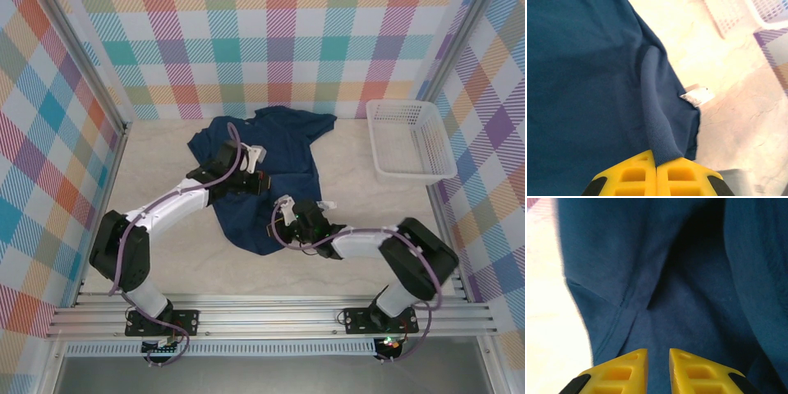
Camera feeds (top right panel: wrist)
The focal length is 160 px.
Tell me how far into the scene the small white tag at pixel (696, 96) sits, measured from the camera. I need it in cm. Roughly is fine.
around 31 cm
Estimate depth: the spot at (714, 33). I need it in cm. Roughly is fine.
around 42 cm
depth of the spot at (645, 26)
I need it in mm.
around 294 mm
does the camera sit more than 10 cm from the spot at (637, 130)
yep
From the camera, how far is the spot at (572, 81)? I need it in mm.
around 219 mm
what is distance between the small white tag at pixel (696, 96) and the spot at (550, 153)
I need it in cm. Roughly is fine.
around 25 cm
